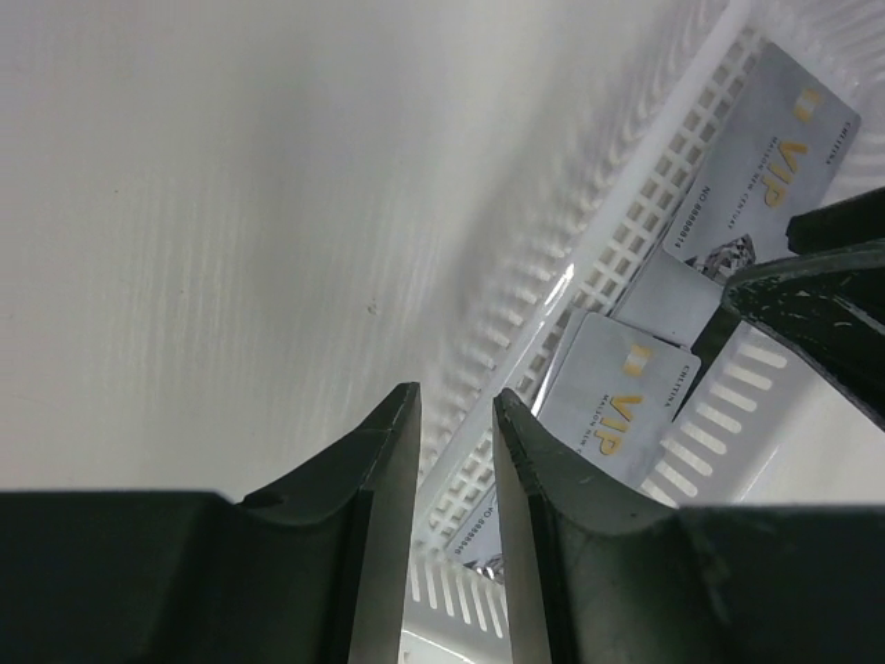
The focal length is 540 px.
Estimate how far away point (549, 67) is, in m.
0.188
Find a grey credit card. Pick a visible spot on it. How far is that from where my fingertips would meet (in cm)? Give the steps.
Where the fingertips would meet: at (453, 402), depth ≈ 14.9 cm
Grey credit card: at (772, 162), depth ≈ 20.2 cm
Forward = object depth − fingertip depth = 20.2 − 14.9 = 5.3 cm
Right of the fingertips ≈ 12.1 cm
Down from the fingertips ≈ -8.4 cm
Distance = √(forward² + right² + down²) = √(5.3² + 12.1² + (-8.4)²) = 15.7 cm
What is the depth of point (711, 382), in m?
0.216
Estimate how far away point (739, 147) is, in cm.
20.0
